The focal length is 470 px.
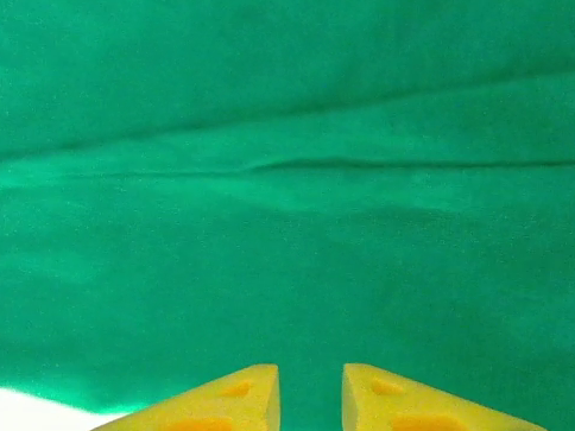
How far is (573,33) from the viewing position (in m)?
0.097

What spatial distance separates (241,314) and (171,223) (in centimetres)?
3.9

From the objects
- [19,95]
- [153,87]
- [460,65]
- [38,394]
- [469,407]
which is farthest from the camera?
[38,394]

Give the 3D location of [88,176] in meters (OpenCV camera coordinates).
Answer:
(-0.074, -0.015, 0.175)

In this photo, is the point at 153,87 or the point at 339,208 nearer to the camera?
the point at 339,208

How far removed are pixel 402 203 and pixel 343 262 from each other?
2.5 cm

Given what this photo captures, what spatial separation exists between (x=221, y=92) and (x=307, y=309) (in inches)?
2.80

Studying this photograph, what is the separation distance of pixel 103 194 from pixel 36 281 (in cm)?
6.2

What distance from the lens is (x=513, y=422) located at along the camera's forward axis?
0.066 meters

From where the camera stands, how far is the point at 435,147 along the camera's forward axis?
4.51 inches

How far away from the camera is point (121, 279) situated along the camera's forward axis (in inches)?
6.98

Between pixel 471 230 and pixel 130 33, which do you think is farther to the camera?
pixel 130 33

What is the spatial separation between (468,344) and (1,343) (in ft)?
0.688

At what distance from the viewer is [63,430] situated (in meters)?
0.220

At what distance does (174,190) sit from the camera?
0.158 metres

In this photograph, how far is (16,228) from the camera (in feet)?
0.661

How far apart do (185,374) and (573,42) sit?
0.153 meters

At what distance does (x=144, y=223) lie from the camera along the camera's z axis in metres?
0.167

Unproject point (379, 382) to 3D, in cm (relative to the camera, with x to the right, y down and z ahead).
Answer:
(1.6, 2.9, 8.0)

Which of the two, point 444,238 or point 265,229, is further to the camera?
point 265,229

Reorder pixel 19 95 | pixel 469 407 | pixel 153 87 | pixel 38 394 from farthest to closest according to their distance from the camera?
pixel 38 394
pixel 19 95
pixel 153 87
pixel 469 407

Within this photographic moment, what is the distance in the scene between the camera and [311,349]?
5.64 inches

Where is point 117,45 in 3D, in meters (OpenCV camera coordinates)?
(-0.057, -0.057, 0.158)
